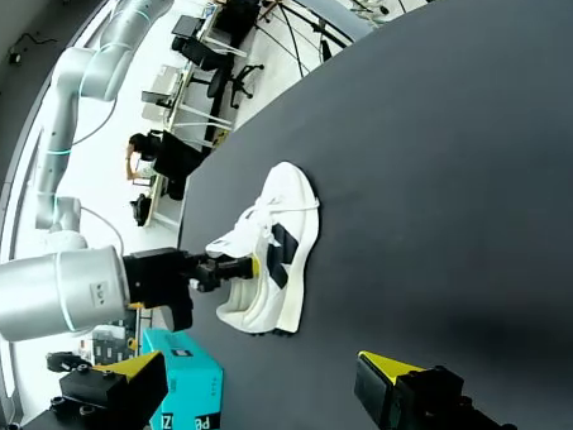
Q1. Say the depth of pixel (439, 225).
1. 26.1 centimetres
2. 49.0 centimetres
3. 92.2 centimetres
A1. 1

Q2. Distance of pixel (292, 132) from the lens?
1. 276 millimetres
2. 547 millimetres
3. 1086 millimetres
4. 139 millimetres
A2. 2

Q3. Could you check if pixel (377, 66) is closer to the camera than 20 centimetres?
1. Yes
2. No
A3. 2

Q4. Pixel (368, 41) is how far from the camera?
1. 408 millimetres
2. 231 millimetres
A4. 1

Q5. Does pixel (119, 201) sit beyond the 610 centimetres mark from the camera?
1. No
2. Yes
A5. 1

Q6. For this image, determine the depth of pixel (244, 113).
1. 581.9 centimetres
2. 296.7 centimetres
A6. 2

